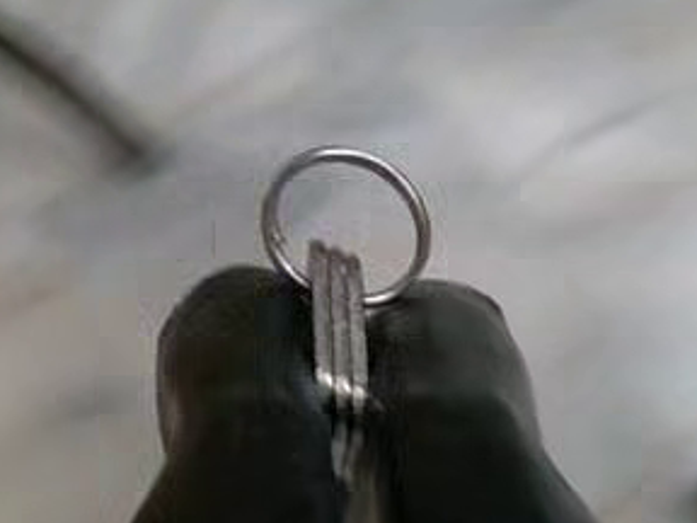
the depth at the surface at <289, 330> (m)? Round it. The camera is 0.09m from the surface at <289, 330>.
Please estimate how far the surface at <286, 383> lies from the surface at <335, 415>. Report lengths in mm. Roughly 5mm.
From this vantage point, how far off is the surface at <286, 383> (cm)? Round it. That's 8cm.
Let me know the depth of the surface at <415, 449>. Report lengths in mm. Looks like 71mm.
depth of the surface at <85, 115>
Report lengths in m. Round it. Roughly 0.58m.
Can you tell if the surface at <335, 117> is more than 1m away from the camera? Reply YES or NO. NO
